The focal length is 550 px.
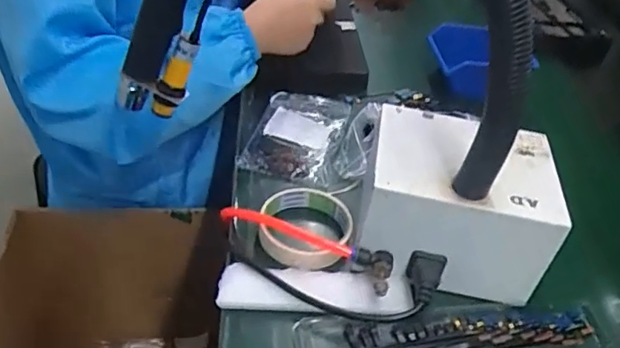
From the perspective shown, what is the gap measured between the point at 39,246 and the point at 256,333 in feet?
1.511

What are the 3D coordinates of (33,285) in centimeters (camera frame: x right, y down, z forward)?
(-39.9, 16.1, 79.8)

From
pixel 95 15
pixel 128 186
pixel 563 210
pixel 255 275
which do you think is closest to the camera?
pixel 563 210

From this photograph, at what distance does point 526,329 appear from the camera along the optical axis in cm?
46.9

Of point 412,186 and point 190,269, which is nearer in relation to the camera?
point 412,186

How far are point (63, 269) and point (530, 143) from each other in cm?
63.9

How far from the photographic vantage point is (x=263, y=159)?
614 millimetres

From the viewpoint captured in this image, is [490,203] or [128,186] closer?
[490,203]

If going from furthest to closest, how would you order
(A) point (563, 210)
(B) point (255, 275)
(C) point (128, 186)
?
(C) point (128, 186), (B) point (255, 275), (A) point (563, 210)

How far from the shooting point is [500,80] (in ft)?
1.259

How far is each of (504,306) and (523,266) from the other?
45 millimetres

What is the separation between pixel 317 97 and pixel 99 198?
0.353 metres

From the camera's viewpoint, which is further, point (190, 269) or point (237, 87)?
point (190, 269)

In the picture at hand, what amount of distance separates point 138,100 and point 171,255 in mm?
433

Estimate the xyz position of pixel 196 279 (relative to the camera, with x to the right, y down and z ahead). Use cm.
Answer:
(-17.4, 16.2, 84.9)

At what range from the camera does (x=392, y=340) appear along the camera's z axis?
44.9 cm

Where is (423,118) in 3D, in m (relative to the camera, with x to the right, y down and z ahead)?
(0.106, -0.052, 0.518)

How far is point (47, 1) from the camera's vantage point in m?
0.542

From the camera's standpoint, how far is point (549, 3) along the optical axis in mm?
1039

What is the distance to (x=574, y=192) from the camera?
1.259 meters

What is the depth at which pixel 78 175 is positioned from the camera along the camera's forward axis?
2.567ft

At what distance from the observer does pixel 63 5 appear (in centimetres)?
53.5

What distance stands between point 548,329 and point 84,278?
0.614 meters
